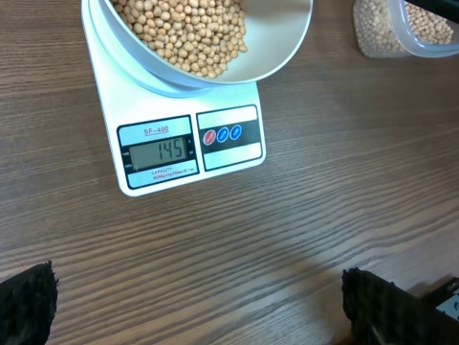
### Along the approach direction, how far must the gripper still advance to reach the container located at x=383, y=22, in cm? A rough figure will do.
Approx. 33 centimetres

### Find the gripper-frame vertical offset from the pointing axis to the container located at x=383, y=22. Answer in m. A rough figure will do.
Up by 0.07 metres

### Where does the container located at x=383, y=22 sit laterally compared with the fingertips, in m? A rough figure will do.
Right by 0.20 metres

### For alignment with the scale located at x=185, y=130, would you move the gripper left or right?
Left

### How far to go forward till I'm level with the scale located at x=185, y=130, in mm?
Approx. 200 millimetres

